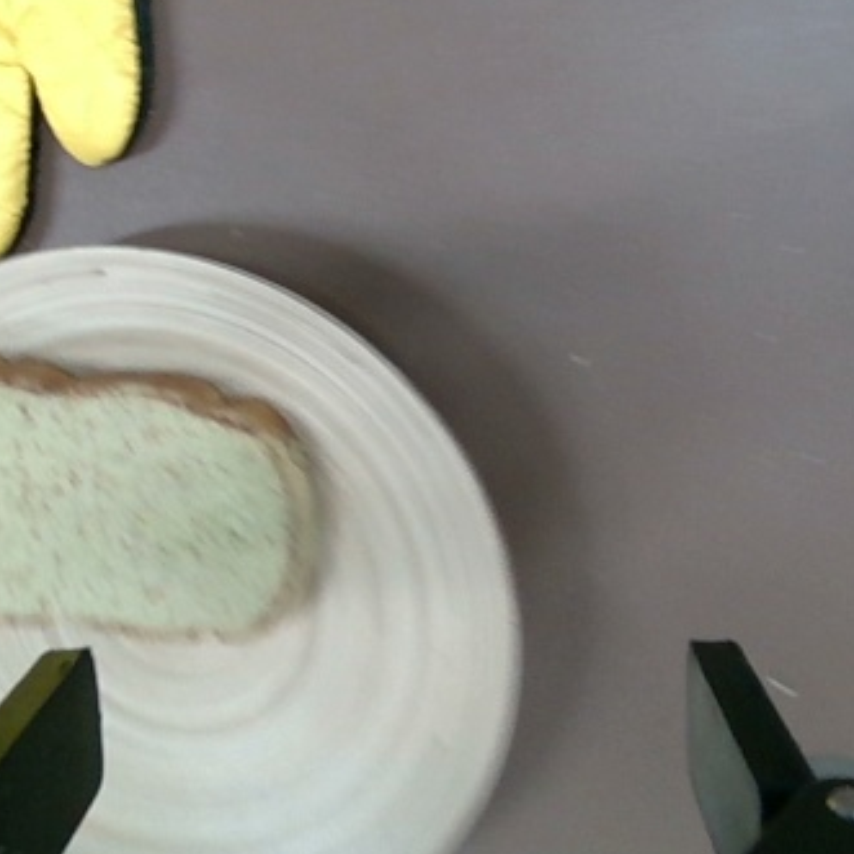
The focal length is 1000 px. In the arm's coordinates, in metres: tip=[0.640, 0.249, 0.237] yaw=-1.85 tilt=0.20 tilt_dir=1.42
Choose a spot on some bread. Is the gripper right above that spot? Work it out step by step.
Bread: at (140, 501)
Where the gripper would land: (545, 365)
Error right in the image ≈ -0.157 m
Error up in the image ≈ -0.053 m
Image right, in the arm's axes = (cos(yaw), sin(yaw)) = (cos(-1.85), sin(-1.85)) = (-0.276, -0.961)
Image up, in the arm's axes = (-sin(yaw), cos(yaw)) = (0.961, -0.276)
Move = error right * image right + error up * image up = -0.157 * (-0.276, -0.961) + (-0.053) * (0.961, -0.276) = (-0.008, 0.166) m
Target = tip + move = (0.640, 0.249) + (-0.008, 0.166) = (0.632, 0.415) m
Distance to move = sqrt((-0.008)^2 + 0.166^2) = 0.166 m
Lined up (within 0.02 m)? 0.166 >= 0.02, so no
